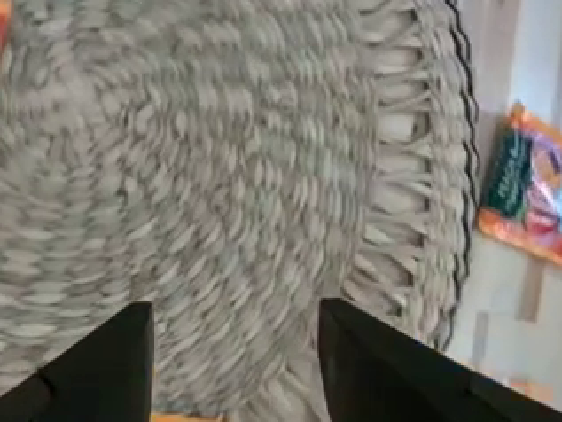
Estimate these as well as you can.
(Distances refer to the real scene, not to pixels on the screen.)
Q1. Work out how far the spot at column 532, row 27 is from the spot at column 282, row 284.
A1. roughly 19.1cm

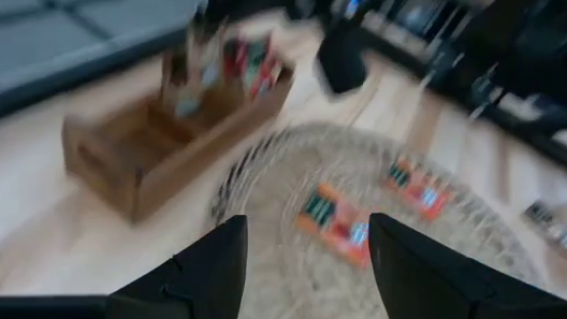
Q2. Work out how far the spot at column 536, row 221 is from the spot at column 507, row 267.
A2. roughly 12.7cm

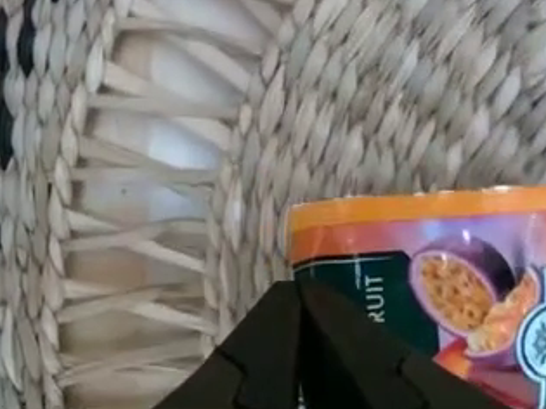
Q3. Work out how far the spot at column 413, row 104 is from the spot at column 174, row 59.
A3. roughly 5.6cm

